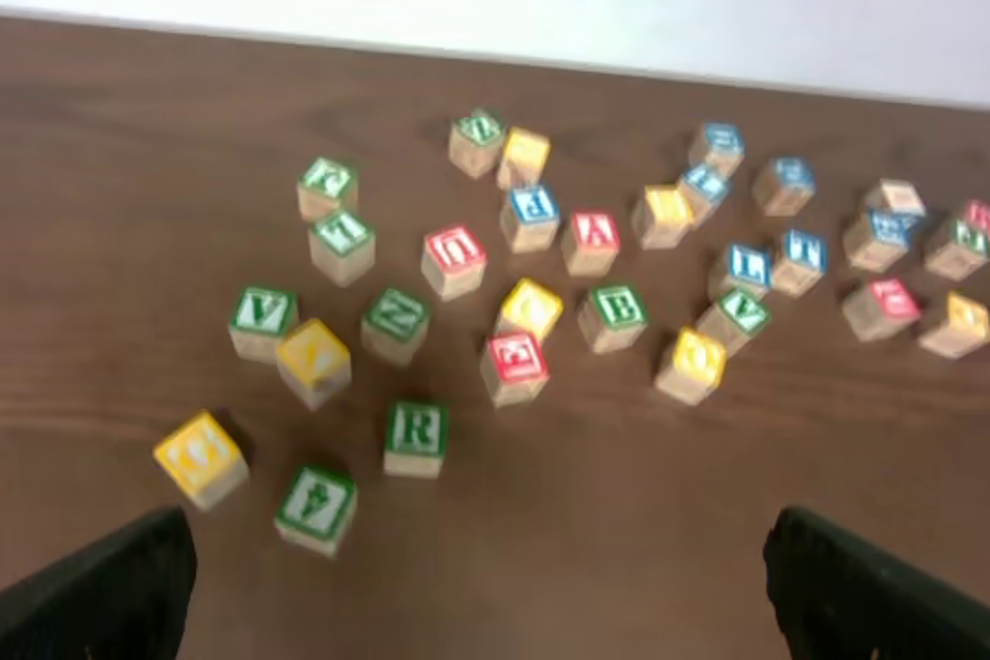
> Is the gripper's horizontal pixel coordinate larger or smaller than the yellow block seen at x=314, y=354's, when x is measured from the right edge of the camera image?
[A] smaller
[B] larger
A
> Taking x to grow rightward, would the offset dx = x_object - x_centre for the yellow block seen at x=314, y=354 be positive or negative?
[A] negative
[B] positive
A
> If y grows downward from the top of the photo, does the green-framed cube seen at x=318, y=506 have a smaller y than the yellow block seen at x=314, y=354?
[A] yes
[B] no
B
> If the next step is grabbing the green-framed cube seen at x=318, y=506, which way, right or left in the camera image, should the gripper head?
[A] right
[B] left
B
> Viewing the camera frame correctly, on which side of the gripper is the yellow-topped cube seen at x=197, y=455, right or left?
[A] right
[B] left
B
